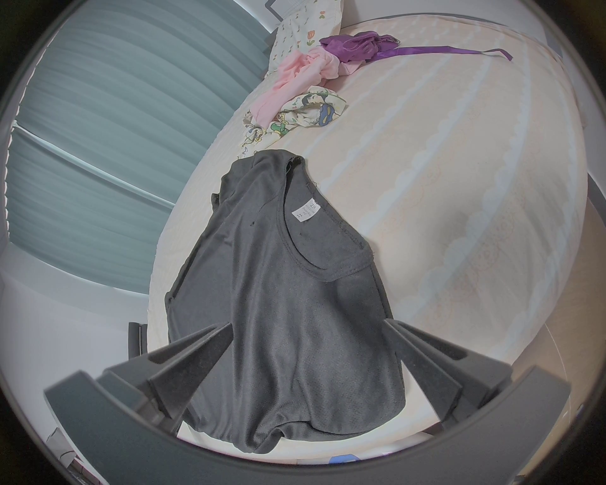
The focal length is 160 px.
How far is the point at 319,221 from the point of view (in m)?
0.180

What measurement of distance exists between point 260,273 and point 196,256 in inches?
10.24

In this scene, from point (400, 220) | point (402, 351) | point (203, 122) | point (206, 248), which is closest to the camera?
point (402, 351)

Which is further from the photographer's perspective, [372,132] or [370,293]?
[372,132]

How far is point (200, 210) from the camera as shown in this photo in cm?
48.6

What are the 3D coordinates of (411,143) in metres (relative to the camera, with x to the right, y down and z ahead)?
(0.117, -0.107, 0.138)

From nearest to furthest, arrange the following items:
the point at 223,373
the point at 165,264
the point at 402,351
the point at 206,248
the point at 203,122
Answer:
the point at 402,351, the point at 223,373, the point at 206,248, the point at 165,264, the point at 203,122

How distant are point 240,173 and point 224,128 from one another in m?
0.822

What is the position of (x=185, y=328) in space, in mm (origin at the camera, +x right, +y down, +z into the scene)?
(-272, 199, 302)

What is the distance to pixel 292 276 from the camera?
7.04 inches

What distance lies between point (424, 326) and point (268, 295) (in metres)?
0.162

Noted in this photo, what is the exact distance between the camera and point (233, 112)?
1.114m

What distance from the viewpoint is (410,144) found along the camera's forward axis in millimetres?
139

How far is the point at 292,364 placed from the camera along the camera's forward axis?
5.49 inches

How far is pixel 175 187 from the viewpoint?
1276 mm

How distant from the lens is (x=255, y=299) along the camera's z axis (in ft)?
0.659

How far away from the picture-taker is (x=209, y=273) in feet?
0.971

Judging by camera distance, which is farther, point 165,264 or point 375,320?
point 165,264

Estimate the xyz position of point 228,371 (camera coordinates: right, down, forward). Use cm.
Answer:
(-10.9, 18.9, 18.9)

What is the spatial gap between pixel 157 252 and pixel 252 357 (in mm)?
1345

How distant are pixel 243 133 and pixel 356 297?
0.636 meters

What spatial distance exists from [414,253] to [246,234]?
228 mm
